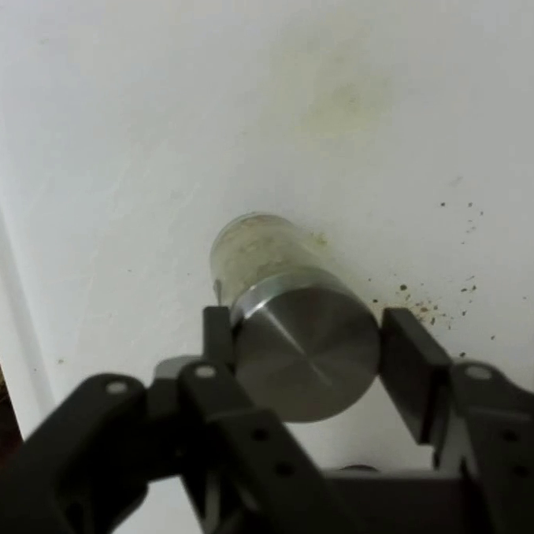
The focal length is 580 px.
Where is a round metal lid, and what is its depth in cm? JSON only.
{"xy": [307, 335], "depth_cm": 16.0}
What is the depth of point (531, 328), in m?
0.290
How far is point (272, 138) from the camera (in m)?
0.248
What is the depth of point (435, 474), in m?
0.098
